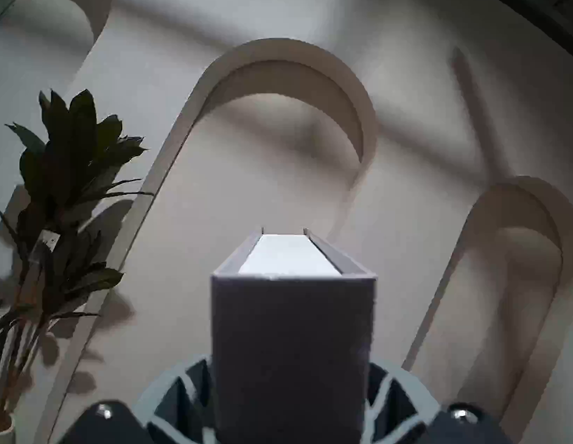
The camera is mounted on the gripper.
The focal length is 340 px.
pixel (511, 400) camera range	1.57 meters
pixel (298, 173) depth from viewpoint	1.60 meters
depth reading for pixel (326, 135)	1.63 meters
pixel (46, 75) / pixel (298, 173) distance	1.30 meters
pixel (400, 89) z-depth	1.48 meters
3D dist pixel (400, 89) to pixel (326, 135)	0.38 meters
